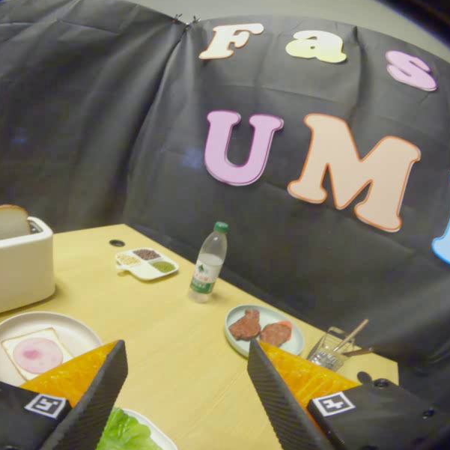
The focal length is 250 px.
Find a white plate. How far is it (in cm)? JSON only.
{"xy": [76, 332], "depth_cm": 38.2}
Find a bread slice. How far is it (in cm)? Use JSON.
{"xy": [20, 346], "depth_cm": 29.0}
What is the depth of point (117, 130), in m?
0.874
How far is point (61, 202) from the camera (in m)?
0.884
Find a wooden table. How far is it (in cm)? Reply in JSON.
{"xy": [189, 391], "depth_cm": 34.8}
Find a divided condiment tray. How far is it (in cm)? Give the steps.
Pixel: (147, 263)
Endpoints: (116, 264), (177, 264)
Size in pixels = 177 - 116 = 61 px
Actual size ≈ 18.2 cm
Distance from the camera = focal length * actual size / size in pixels = 250 * 18.2 / 61 = 74.6 cm
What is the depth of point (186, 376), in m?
0.378
